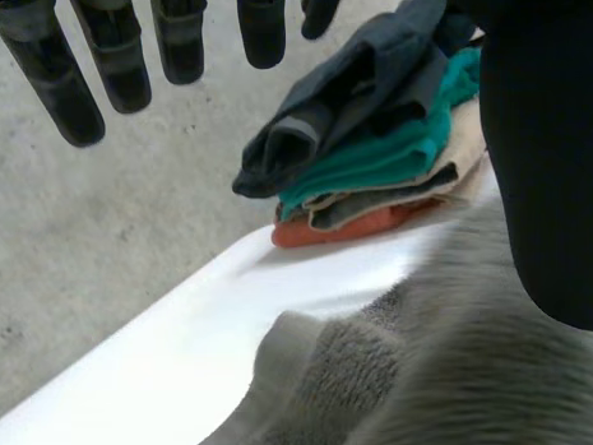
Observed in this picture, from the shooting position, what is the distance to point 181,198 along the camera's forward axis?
0.809m

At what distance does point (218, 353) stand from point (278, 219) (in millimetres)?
241

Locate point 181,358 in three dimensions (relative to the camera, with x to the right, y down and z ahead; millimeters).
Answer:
(-103, 122, 437)

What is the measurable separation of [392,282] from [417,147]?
130 mm

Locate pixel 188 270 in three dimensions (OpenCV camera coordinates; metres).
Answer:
(-0.171, 0.077, 0.781)

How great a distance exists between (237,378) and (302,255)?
0.813 ft

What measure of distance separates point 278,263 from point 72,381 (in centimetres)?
26.8

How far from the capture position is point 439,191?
463mm

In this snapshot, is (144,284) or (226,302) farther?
(144,284)

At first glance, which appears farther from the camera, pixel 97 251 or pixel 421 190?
pixel 97 251

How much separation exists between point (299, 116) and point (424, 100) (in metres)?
0.111

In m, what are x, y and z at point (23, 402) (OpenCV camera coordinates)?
(-0.311, 0.205, 0.543)

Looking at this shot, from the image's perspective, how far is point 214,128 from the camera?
2.986 ft

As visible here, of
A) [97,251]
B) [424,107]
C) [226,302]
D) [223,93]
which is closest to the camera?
[424,107]

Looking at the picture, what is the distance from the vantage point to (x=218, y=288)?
2.019ft

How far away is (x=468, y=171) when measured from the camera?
495 millimetres

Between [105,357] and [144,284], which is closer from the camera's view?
[105,357]

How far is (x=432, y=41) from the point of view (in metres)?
0.456

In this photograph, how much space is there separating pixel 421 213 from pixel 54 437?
1.294 feet

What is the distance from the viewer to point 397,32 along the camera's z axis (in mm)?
417

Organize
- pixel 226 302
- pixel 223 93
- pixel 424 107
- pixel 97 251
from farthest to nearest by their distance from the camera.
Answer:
1. pixel 223 93
2. pixel 97 251
3. pixel 226 302
4. pixel 424 107

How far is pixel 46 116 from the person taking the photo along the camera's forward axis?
2.162 feet

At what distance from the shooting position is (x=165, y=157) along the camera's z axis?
803 mm
